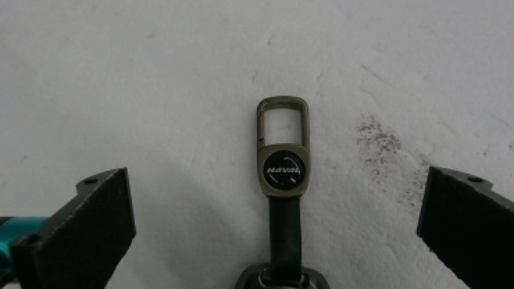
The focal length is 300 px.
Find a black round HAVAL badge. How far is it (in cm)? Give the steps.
Location: (282, 166)
Opposite edges: (270, 184), (298, 156)
Apparent size = sqrt((298 - 270)^2 + (184 - 156)^2) = 40 px
Physical size: about 1.5 cm
Depth = focal length * physical size / apparent size = 300 * 1.5 / 40 = 11.2 cm
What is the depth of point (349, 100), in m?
0.129
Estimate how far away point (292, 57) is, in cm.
13.5
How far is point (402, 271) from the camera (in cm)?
11.1
